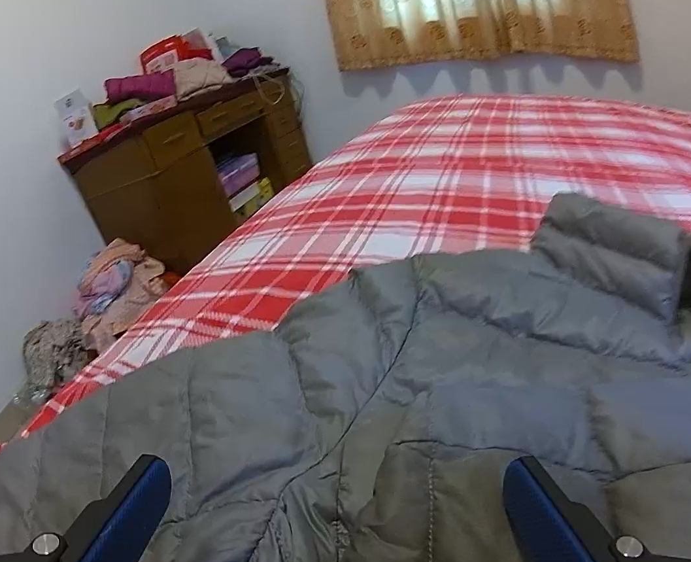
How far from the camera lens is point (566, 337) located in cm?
18.3

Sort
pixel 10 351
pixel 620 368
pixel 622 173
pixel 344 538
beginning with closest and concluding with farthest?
pixel 344 538, pixel 620 368, pixel 622 173, pixel 10 351

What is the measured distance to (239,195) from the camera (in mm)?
1796

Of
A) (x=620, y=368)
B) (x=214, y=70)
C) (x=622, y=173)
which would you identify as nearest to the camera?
(x=620, y=368)

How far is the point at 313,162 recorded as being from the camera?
2326mm

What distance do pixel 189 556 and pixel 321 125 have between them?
229.1 centimetres

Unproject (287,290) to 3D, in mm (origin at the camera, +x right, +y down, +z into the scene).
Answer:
(-46, 7, 323)

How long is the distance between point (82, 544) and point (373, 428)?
122mm

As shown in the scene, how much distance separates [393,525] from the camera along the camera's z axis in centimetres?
11.3

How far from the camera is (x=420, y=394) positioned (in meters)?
0.169

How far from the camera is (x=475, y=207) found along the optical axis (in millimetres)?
384

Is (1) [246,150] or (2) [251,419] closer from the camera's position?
(2) [251,419]

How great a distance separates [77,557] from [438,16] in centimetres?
207.2

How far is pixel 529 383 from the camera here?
0.538 ft

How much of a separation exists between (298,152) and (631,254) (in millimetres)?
2090

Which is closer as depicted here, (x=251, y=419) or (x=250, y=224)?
(x=251, y=419)

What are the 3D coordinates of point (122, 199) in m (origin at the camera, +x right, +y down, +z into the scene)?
(-0.882, -0.356, 1.417)

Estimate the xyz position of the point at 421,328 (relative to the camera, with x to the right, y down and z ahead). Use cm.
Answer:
(3.9, 2.4, 20.4)

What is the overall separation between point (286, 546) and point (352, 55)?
6.956 feet

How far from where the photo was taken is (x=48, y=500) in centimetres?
15.4

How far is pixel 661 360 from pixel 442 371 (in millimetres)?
121

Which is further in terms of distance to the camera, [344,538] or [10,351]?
[10,351]

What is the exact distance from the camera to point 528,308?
203mm
